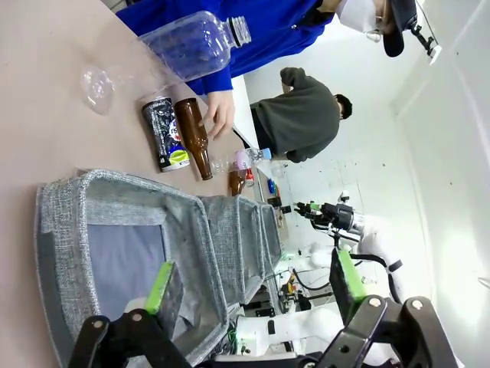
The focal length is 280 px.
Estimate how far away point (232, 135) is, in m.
1.09
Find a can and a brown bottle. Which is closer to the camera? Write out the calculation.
Can: at (158, 114), depth: about 45.0 cm
Brown bottle: at (187, 113), depth: about 60.0 cm
Depths: 45.0 < 60.0
Closer: can
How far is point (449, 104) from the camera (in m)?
2.10
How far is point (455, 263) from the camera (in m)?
2.56
